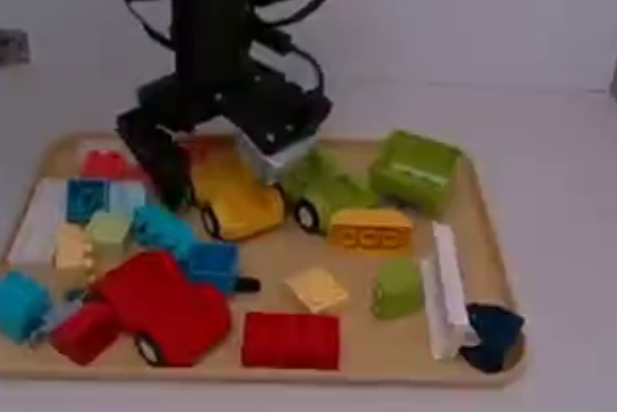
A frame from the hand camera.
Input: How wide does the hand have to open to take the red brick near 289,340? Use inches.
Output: Around 1.5 in, I'd say.
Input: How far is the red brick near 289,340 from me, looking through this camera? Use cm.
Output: Around 50.4 cm.
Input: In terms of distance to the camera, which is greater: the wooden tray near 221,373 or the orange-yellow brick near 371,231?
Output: the orange-yellow brick
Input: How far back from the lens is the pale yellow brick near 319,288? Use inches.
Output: I'd estimate 21.5 in.
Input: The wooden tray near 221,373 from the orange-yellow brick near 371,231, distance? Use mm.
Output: I'd say 163 mm.
